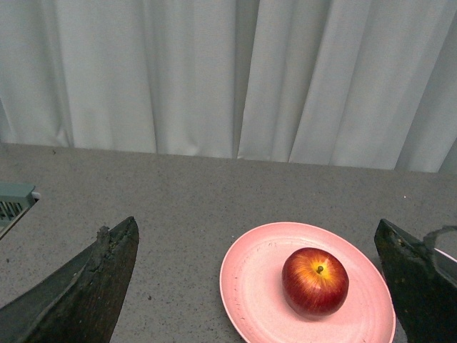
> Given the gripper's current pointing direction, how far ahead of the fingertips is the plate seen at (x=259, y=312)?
14.9 centimetres
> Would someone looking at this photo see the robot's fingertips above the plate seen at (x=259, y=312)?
yes
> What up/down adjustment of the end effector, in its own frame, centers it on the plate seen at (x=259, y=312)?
26.8 centimetres down
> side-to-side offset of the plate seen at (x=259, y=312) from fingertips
3.1 centimetres right
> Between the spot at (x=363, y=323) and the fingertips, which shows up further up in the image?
the fingertips
